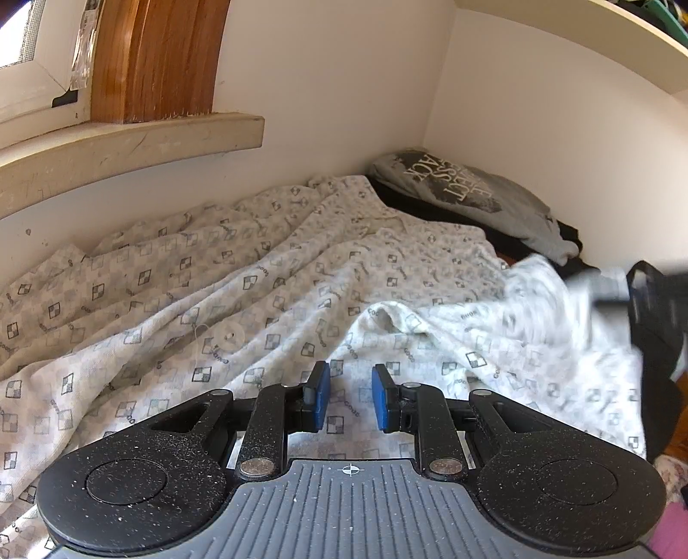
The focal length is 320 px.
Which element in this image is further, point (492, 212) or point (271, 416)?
point (492, 212)

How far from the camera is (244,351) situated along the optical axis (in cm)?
15.1

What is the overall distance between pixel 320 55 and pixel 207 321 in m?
0.304

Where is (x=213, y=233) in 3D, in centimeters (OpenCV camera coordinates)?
(-10.4, -4.4, 22.6)

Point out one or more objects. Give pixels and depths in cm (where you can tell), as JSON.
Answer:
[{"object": "grey printed T-shirt", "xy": [469, 194], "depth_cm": 45.5}, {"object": "dark bag", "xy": [658, 379]}, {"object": "windowsill", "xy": [129, 146], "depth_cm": 14.6}]

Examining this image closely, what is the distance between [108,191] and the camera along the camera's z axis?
6.73 inches

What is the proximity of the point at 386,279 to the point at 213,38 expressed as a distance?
228mm

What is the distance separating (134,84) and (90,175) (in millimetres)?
74

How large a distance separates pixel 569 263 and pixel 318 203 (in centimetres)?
33.2

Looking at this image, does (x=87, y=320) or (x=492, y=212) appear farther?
(x=492, y=212)

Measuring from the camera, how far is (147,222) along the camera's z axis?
8.24 inches

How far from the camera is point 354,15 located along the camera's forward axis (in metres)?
0.284

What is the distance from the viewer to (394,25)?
14.03 inches

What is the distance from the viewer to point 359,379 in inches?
5.80

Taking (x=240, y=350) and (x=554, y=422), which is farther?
(x=240, y=350)

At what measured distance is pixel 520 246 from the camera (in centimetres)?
37.7

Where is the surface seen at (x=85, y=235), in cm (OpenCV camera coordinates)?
(-18.7, -3.9, 16.6)

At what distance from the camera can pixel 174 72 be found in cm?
16.3
